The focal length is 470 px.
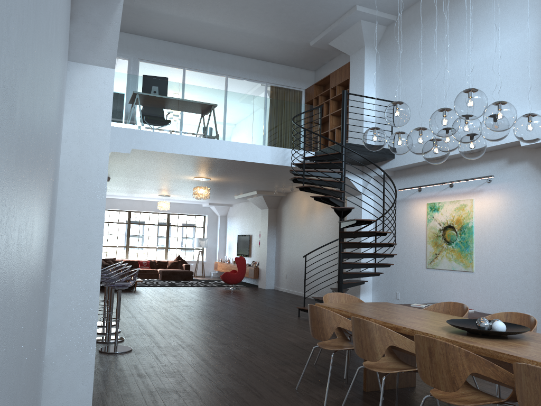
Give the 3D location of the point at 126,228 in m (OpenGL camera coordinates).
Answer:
(-5.80, -1.01, -18.80)

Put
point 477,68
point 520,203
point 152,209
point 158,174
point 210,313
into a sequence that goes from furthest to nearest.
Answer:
point 152,209 > point 158,174 > point 210,313 > point 477,68 > point 520,203

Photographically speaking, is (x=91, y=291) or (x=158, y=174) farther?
(x=158, y=174)

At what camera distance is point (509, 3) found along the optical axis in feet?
24.2

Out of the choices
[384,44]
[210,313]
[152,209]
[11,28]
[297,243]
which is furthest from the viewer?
[152,209]

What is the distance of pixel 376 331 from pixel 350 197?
728cm

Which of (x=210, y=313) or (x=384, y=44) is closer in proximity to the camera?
(x=210, y=313)

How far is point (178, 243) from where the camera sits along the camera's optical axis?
19.6 m

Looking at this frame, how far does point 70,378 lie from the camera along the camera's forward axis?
300 cm

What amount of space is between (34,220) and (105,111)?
2.20 metres

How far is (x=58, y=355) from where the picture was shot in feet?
9.78

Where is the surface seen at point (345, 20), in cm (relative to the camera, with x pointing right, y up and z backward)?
(162, 393, -1009)

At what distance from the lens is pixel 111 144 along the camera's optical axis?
819 cm

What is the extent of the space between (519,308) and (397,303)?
276 centimetres

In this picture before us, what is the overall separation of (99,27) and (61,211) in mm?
1218

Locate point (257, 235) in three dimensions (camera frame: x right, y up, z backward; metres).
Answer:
(-0.47, -1.15, -16.52)

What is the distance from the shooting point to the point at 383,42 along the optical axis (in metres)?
10.4

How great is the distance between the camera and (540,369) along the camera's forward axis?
2.24 m

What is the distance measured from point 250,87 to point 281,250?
16.5 ft

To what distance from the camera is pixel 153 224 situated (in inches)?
758

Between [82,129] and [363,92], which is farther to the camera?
[363,92]

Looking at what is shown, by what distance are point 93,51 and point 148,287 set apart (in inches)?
460

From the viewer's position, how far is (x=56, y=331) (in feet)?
9.79
